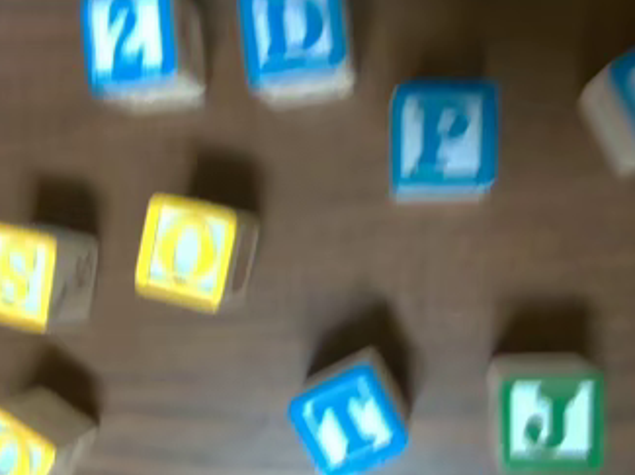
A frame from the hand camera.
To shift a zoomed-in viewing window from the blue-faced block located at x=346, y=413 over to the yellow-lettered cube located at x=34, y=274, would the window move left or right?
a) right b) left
b
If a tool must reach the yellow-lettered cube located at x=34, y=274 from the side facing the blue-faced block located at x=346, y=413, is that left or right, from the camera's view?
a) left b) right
b
